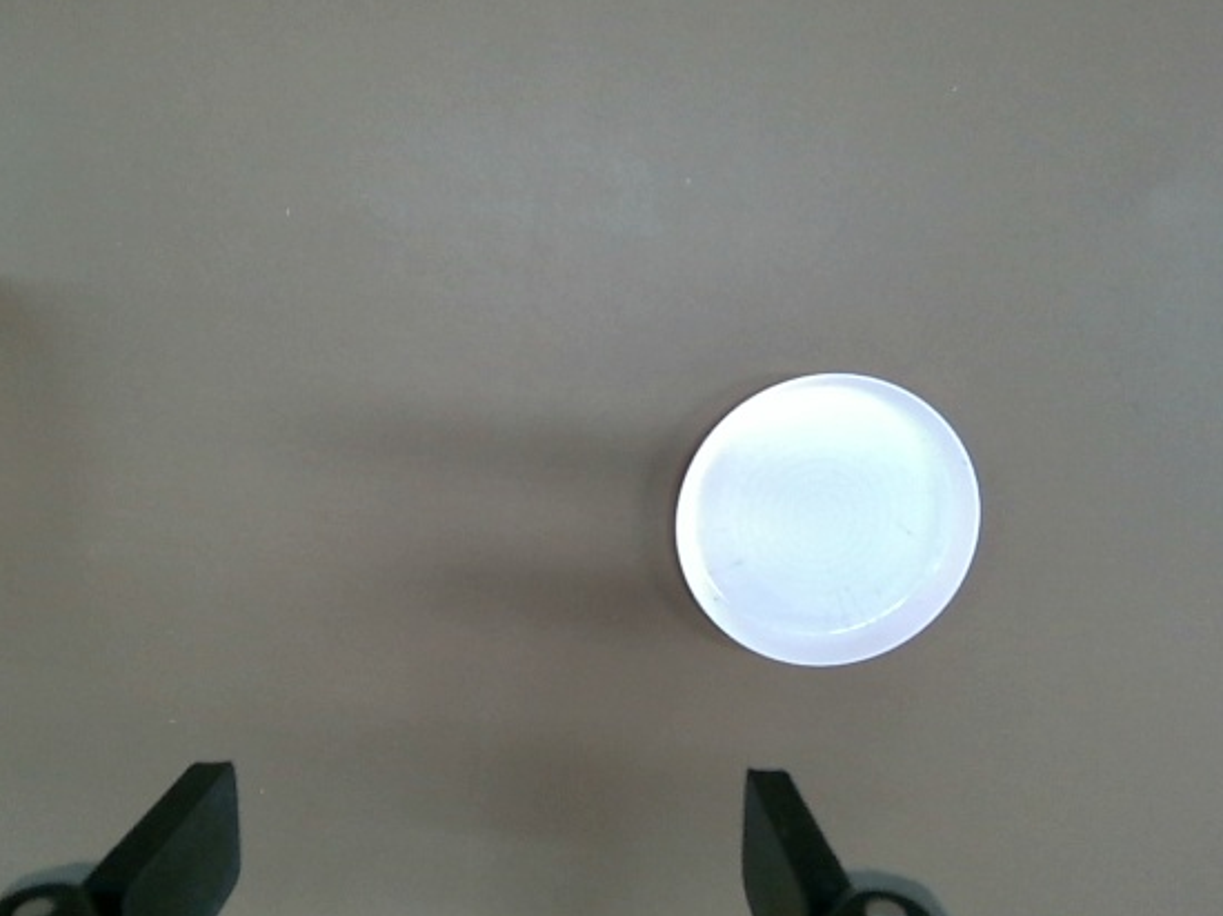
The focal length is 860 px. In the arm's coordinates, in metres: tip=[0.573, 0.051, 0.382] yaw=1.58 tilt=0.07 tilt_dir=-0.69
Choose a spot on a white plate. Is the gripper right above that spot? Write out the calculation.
White plate: pixel (830, 501)
Going straight down, the gripper lands at: (560, 468)
Gap right in the image ~ 0.169 m
Gap up in the image ~ -0.021 m
Image right, in the arm's axes = (cos(yaw), sin(yaw)) = (cos(1.58), sin(1.58)) = (-0.009, 1.000)
Image up, in the arm's axes = (-sin(yaw), cos(yaw)) = (-1.000, -0.009)
Move = gap right * image right + gap up * image up = 0.169 * (-0.009, 1.000) + (-0.021) * (-1.000, -0.009) = (0.019, 0.169) m
Goal = tip + move = (0.573, 0.051) + (0.019, 0.169) = (0.592, 0.220) m
Distance to move = sqrt(0.019**2 + 0.169**2) = 0.170 m
Lined up (within 0.02 m)? 0.170 >= 0.02, so no
